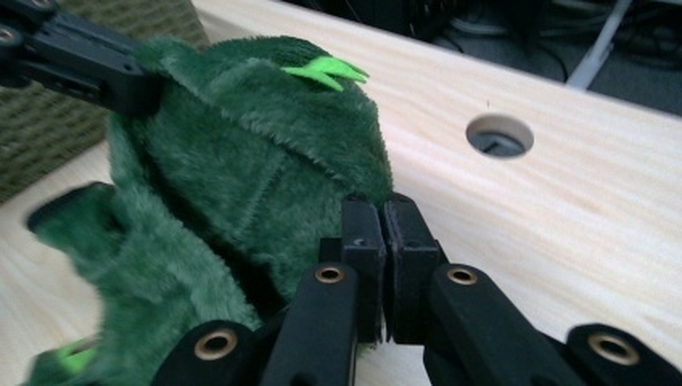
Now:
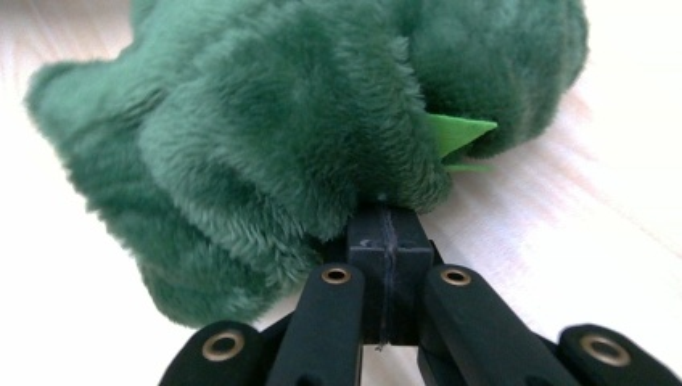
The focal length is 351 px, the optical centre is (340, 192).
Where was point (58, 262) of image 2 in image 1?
out of view
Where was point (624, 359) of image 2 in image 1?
on the gripper
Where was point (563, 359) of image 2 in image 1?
on the gripper
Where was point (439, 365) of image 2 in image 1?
on the gripper
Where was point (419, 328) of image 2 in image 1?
on the gripper
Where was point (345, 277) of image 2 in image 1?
on the gripper
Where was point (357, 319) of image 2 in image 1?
on the gripper
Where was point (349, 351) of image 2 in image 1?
on the gripper
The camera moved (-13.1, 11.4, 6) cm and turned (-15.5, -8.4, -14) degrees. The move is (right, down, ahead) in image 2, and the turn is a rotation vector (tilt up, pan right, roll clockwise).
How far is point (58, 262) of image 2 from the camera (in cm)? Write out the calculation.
In image 1: out of view, so can't triangulate
Depth ≈ 13.0 cm
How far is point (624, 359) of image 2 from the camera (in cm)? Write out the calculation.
In image 1: it moves with the camera, so can't triangulate
Depth ≈ 5.2 cm
